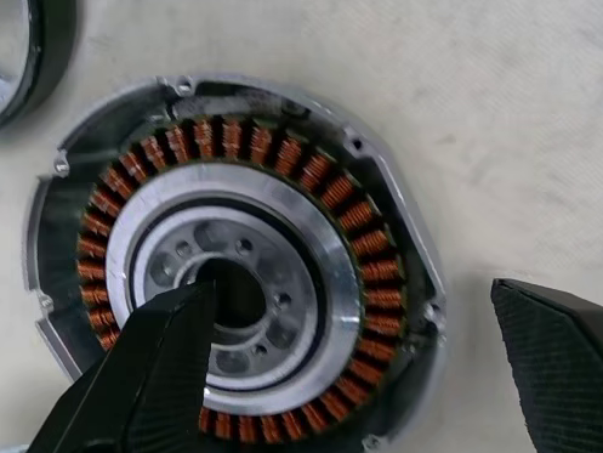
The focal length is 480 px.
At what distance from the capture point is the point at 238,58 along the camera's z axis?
116mm

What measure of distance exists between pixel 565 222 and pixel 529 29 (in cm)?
4.2

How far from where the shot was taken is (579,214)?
0.348ft

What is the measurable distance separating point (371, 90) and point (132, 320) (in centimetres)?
7.1

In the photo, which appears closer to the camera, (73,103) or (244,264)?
(244,264)

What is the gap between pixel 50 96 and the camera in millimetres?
128

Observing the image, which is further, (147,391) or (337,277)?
(337,277)

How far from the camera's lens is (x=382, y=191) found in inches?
3.90

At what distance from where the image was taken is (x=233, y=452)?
115 mm

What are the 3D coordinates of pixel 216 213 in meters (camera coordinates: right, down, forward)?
(-0.018, -0.003, 0.102)

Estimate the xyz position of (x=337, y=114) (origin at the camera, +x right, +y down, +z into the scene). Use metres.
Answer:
(0.007, -0.023, 0.099)

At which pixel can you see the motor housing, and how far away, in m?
[234,281], 0.108 m

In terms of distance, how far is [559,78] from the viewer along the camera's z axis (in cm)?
10.1

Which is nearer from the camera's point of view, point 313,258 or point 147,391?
point 147,391

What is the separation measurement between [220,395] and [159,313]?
45 mm

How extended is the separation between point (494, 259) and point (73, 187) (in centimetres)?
10.0

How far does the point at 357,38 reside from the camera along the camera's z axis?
0.355 ft

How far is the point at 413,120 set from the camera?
0.359ft
